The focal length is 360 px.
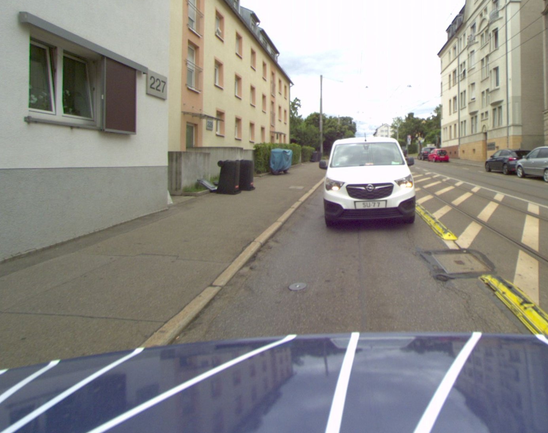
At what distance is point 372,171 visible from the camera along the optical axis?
7.05 metres

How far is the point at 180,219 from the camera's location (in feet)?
28.7

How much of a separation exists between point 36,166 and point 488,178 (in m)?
16.4

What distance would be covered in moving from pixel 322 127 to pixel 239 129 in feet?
78.9

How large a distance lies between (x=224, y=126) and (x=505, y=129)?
839 inches

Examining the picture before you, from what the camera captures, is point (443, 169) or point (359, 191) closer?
point (359, 191)

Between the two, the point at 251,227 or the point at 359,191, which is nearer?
the point at 359,191

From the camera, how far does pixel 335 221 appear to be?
6348 millimetres

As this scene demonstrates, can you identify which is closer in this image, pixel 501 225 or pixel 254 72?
pixel 501 225

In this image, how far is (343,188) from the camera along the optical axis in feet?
20.9

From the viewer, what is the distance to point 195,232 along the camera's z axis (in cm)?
748

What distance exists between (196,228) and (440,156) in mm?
33930

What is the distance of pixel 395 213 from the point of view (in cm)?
641

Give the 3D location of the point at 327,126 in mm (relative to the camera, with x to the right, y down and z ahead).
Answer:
(6864, -11423, 44924)

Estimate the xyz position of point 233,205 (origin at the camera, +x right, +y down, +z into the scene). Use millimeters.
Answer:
(-984, -331, 10396)

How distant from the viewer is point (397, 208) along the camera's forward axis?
21.2 feet

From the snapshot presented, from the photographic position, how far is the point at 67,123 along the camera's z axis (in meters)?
6.81

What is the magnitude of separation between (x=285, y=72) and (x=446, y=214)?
95.0 ft

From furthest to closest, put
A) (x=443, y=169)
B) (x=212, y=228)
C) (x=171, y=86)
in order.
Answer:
(x=443, y=169), (x=171, y=86), (x=212, y=228)

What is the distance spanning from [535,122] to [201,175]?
82.2 ft

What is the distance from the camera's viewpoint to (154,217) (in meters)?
8.57

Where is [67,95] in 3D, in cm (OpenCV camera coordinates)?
(-342, -211, 685)

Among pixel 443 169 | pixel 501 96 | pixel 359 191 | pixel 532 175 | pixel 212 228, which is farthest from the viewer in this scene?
pixel 501 96
